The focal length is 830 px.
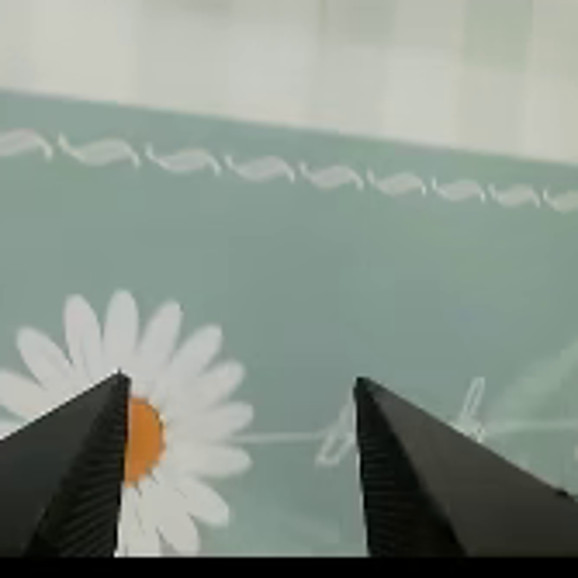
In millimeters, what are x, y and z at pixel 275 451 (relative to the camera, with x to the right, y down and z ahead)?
(-6, 73, 373)

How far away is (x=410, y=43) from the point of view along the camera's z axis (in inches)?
14.96

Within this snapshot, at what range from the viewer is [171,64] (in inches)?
13.01

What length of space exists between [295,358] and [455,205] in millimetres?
109

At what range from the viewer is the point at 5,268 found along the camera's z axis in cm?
31.1

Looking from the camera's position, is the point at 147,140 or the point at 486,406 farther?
the point at 486,406

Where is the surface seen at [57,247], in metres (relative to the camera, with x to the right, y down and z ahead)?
(-0.090, -0.016, 0.319)

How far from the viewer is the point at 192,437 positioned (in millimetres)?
354

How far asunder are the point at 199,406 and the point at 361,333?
85mm

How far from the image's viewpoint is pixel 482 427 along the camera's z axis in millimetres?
427

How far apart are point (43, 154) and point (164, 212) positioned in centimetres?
5.3

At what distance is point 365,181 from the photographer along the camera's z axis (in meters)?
0.379

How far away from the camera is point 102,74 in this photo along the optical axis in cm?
31.9

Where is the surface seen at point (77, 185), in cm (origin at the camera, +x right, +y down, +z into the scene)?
(-8.2, -4.0, 32.0)

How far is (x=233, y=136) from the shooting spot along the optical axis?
347mm

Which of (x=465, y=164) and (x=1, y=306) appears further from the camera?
(x=465, y=164)

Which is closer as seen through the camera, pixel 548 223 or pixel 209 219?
pixel 209 219

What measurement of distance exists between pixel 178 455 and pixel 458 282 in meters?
0.160

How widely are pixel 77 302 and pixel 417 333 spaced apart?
164mm

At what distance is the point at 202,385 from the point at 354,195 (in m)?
0.110

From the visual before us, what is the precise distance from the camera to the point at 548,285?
436mm
